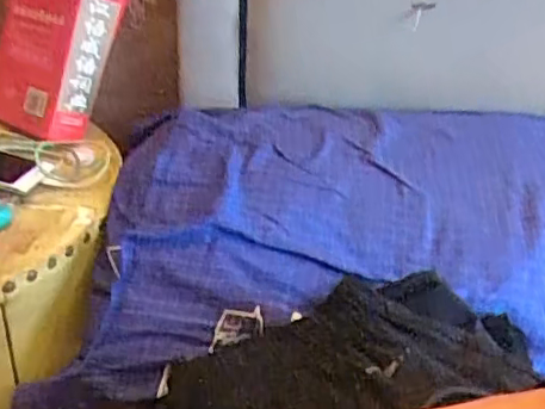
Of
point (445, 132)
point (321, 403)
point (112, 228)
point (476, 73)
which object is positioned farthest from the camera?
point (476, 73)

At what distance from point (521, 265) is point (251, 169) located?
282 millimetres

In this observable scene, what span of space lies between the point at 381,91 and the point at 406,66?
70mm

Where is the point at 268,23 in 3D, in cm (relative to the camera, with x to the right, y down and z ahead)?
(-0.4, -20.9, 80.2)

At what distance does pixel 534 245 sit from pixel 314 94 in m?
0.468

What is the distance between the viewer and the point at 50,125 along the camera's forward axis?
80.7cm

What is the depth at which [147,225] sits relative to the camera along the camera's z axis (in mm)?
637

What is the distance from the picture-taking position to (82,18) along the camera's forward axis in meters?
0.750

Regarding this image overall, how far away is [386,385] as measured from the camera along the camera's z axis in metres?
0.481

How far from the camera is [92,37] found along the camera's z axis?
778 millimetres

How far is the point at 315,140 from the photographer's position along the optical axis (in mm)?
750

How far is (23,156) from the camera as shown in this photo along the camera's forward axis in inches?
29.74

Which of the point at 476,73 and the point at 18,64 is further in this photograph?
the point at 476,73

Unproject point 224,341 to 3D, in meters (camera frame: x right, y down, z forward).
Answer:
(-0.041, 0.118, 0.600)

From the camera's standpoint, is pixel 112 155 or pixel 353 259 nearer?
pixel 353 259

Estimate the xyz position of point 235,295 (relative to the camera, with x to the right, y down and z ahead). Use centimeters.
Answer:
(-3.2, 7.9, 60.9)

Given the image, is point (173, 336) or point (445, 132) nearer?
point (173, 336)

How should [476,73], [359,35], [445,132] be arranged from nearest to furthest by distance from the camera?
[445,132] → [359,35] → [476,73]

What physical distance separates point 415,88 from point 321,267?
558 millimetres

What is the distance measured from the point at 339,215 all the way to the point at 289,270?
0.274ft

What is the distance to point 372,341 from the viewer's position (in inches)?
20.45

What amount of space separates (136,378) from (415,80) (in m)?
0.672

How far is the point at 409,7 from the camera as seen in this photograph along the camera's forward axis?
840mm
